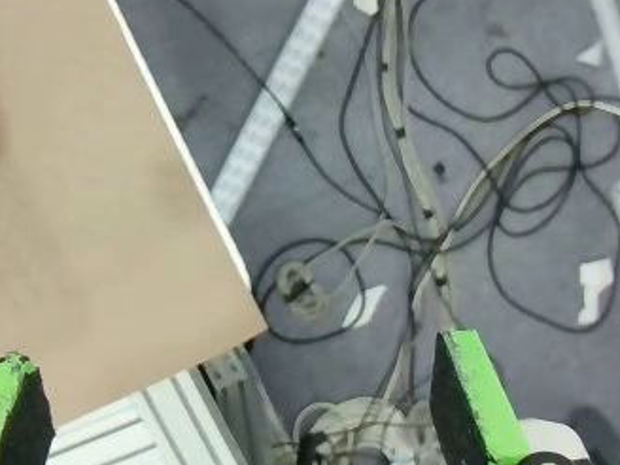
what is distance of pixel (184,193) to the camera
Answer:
Pixel (184,193) sits about 0.429 m away.
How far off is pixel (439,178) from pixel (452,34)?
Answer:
0.302 m or so.
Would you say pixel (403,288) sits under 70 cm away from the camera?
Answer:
no
